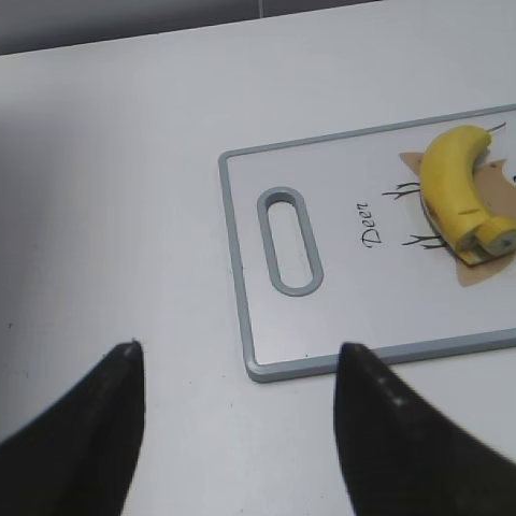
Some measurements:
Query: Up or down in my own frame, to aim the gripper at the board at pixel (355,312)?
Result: down
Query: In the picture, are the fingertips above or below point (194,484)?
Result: above
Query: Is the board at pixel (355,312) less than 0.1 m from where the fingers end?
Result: no
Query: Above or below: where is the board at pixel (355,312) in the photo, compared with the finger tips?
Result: above
